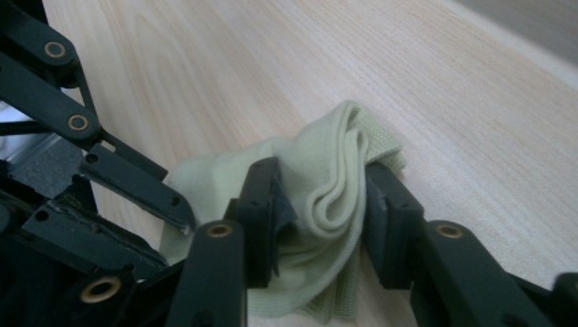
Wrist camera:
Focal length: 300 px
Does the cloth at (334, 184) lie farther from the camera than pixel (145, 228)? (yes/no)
No.
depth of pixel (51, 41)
9.5cm.
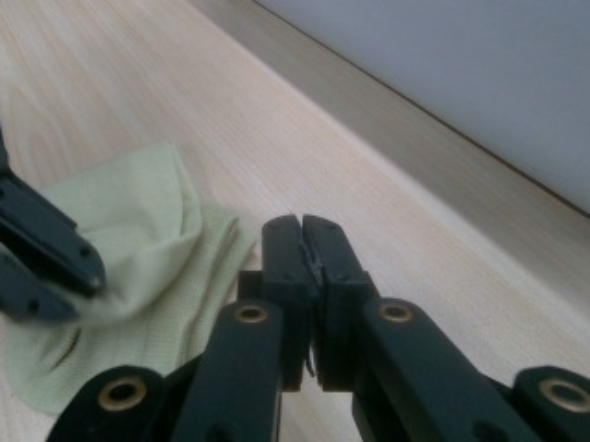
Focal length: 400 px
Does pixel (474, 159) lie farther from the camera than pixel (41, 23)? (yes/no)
No.
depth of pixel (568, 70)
12.3cm.
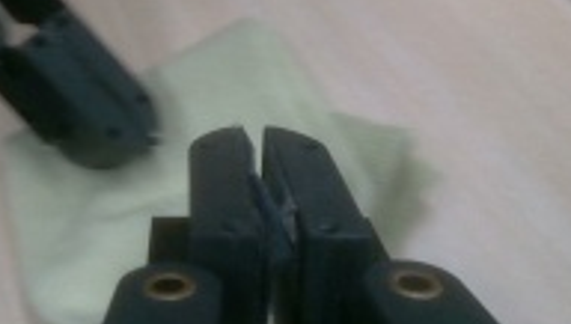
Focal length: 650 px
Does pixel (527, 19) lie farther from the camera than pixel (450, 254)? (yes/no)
Yes.
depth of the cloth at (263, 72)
19.0cm.
